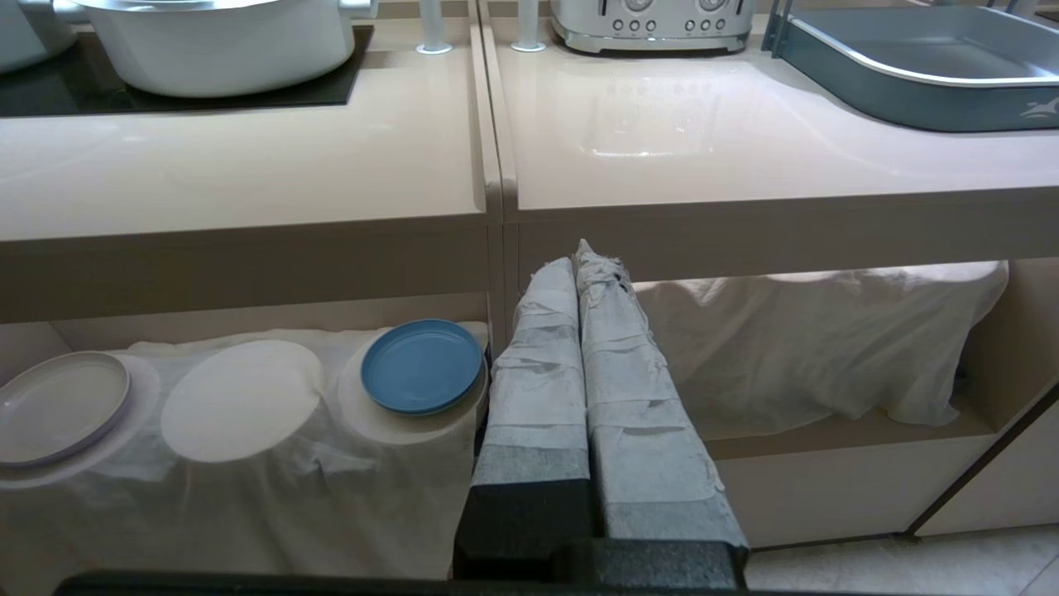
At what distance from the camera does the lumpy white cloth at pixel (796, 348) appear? ~82.7 cm
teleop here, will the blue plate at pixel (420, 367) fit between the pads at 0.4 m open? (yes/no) yes
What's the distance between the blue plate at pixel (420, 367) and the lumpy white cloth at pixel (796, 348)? ~59.5 cm
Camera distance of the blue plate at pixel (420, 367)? ~87.0 cm
